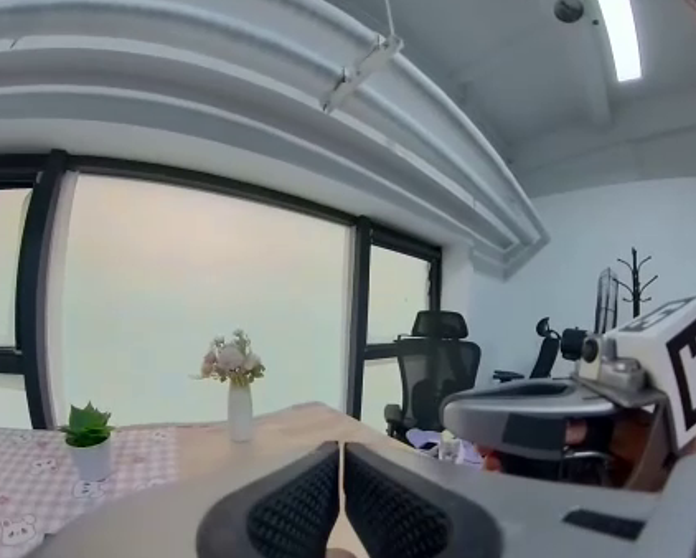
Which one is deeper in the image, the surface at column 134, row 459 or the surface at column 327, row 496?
surface at column 134, row 459

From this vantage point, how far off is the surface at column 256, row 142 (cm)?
99.6

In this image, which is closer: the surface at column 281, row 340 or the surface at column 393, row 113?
surface at column 393, row 113

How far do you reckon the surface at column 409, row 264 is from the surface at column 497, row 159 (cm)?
100.1

